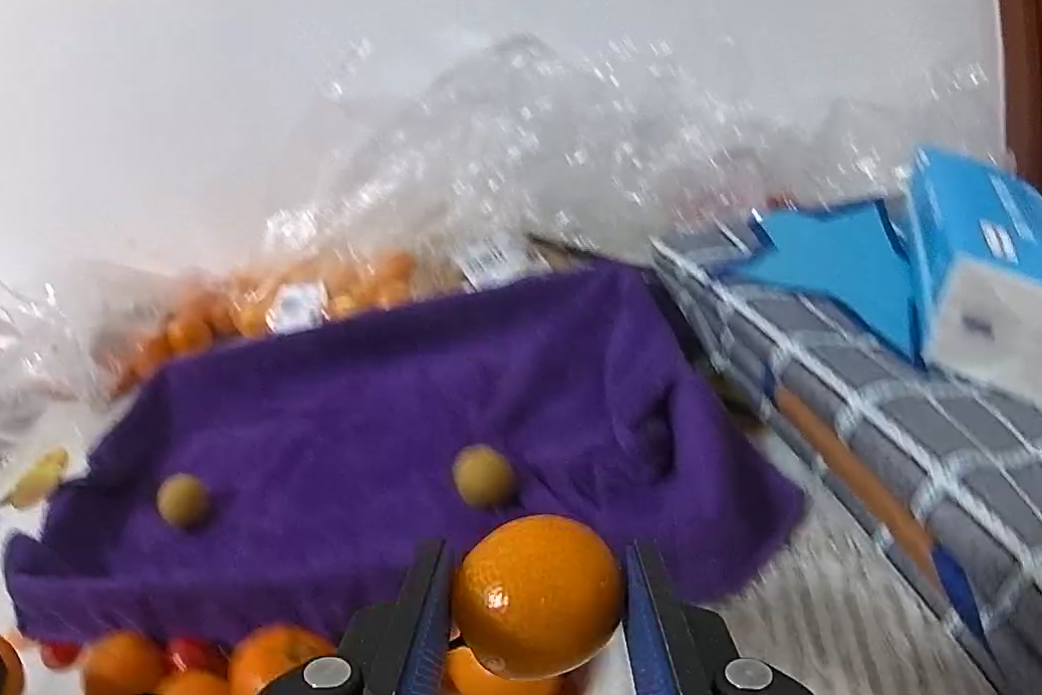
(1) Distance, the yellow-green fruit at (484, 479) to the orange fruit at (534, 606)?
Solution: It comes to 14.2 centimeters.
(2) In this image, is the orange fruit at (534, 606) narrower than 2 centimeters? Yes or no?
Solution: no
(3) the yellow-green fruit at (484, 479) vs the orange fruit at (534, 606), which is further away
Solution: The yellow-green fruit.
